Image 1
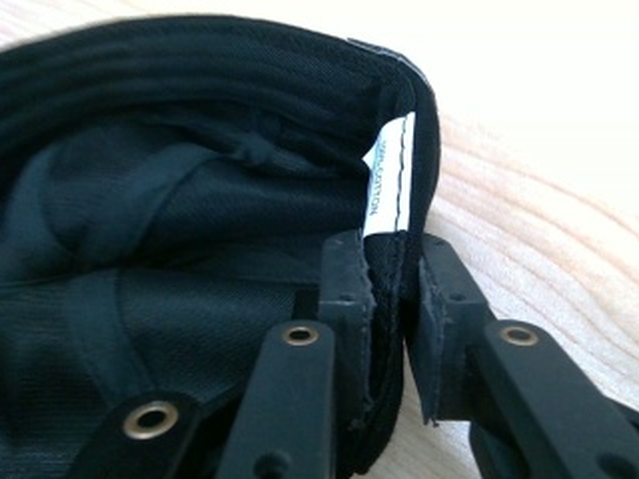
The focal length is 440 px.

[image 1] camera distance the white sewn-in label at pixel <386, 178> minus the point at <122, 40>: -2.5 inches
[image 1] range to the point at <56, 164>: 6.9 inches
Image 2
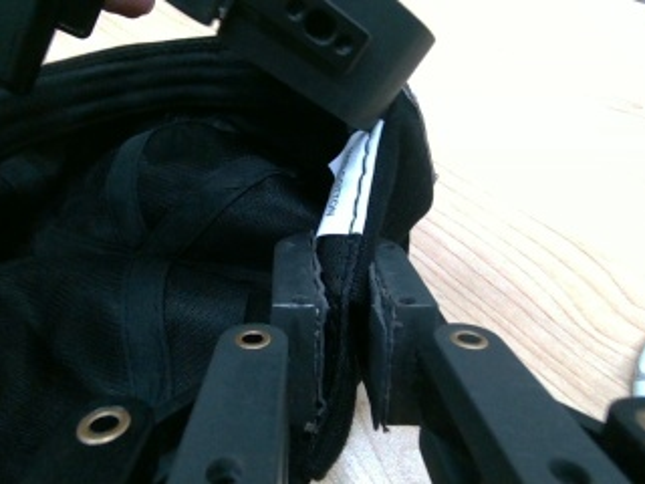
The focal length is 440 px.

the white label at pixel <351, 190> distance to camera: 3.7 inches
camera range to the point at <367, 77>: 2.7 inches
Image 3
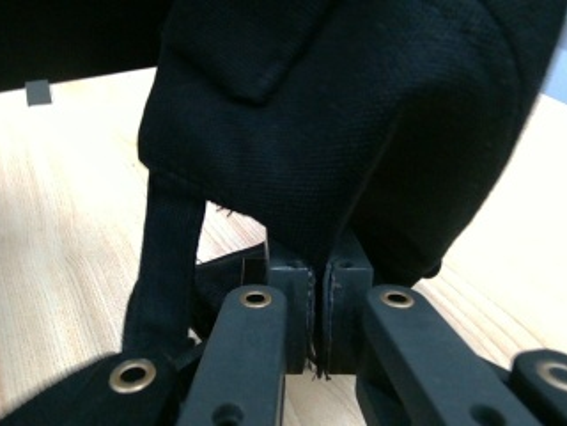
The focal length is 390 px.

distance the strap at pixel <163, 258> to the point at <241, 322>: 1.6 inches
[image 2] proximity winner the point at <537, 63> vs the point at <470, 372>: the point at <470, 372>
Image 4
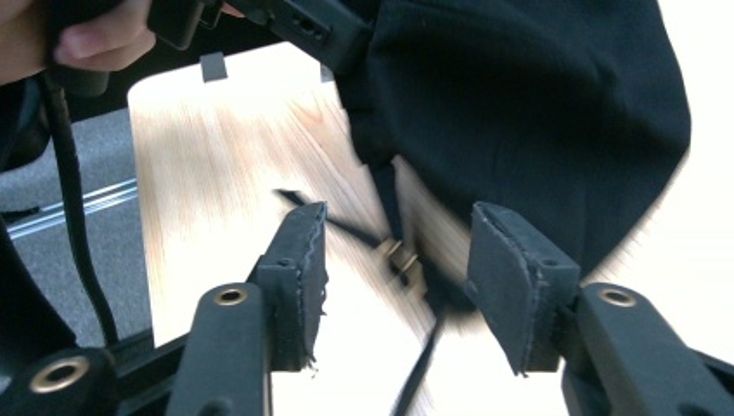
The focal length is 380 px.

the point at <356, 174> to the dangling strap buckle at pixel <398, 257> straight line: 2.6 inches
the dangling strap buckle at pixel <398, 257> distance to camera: 7.5 inches
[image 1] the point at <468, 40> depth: 7.7 inches
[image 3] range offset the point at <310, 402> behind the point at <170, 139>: 3.7 inches
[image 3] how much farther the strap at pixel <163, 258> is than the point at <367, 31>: 1.1 inches
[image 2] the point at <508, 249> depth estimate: 8.1 inches
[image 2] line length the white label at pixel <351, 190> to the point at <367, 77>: 1.2 inches
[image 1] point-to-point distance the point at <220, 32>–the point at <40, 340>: 4.5 inches
